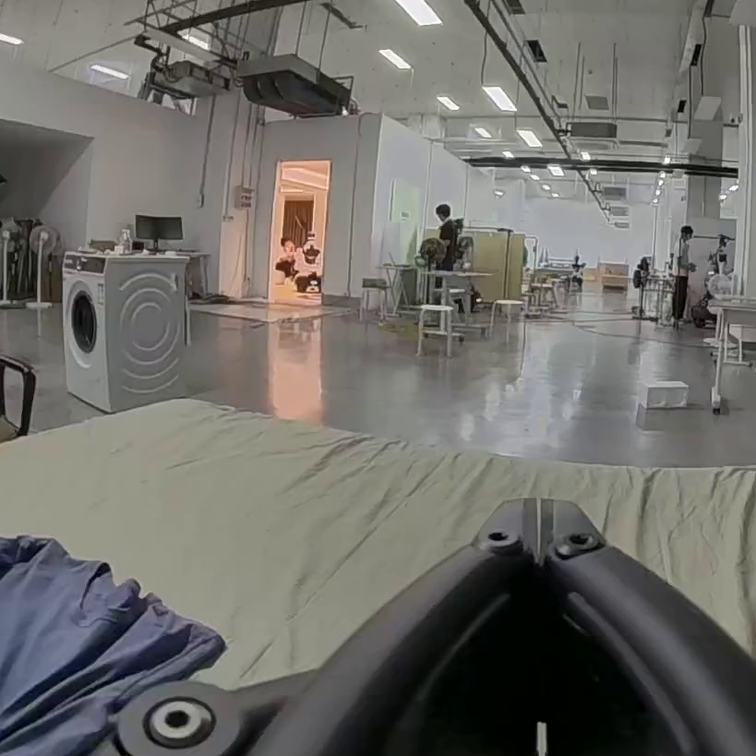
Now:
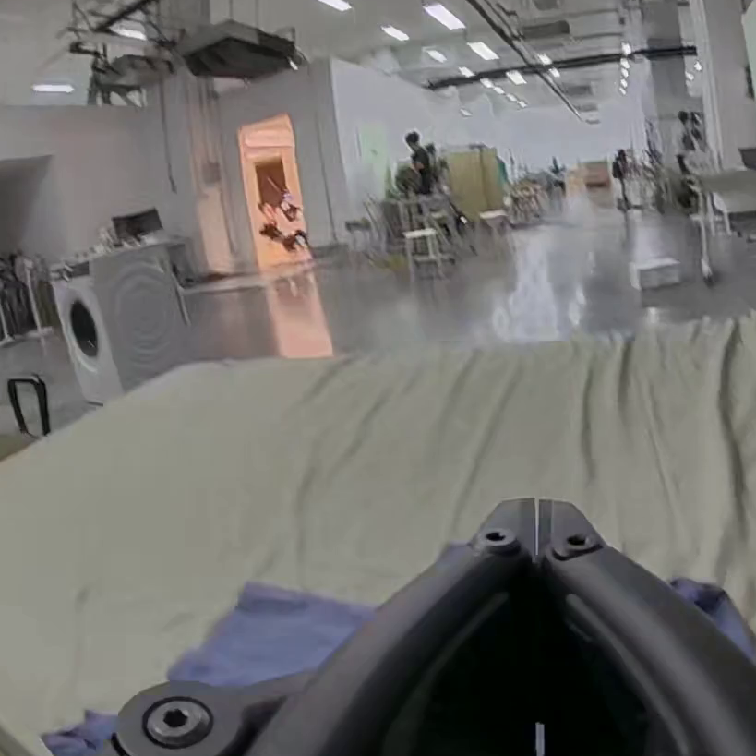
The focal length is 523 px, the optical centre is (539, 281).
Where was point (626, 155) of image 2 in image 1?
[648, 264]
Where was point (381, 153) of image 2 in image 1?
[411, 218]
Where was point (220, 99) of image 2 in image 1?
[266, 127]
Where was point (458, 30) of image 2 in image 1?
[509, 113]
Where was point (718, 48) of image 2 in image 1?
out of view
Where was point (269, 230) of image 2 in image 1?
[285, 266]
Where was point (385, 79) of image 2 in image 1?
[428, 146]
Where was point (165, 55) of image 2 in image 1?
[224, 72]
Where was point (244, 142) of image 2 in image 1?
[281, 175]
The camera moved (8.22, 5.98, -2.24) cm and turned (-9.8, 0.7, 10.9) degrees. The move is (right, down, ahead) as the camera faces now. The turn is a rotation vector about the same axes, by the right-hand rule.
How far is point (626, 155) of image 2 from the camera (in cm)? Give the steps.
In image 1: (648, 264)
Lens distortion: small
With the camera's turn undone = (648, 264) rotated by (9.8, -0.7, -10.9) degrees = (630, 153)
Disparity in x = 630 - 626 = 4 px, too small to triangulate
Depth: about 748.8 cm
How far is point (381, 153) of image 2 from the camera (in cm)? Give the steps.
In image 1: (411, 218)
Lens distortion: too large to triangulate
Depth: about 792.8 cm
